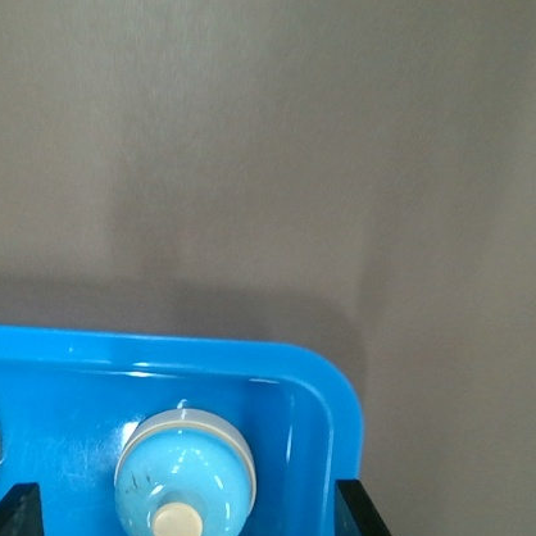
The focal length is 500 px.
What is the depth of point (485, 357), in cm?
22.1
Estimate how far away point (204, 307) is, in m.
0.222
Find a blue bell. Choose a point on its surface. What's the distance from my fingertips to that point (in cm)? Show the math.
Where the fingertips would meet: pixel (188, 489), depth ≈ 16.4 cm
Blue bell: pixel (182, 486), depth ≈ 19.0 cm
Ahead = object depth − fingertip depth = 19.0 − 16.4 = 2.6 cm
Right of the fingertips ≈ -0.4 cm
Down from the fingertips ≈ 0.9 cm
Straight-line distance = √(ahead² + right² + down²) = √(2.6² + (-0.4)² + 0.9²) = 2.8 cm
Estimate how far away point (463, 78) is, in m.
0.201
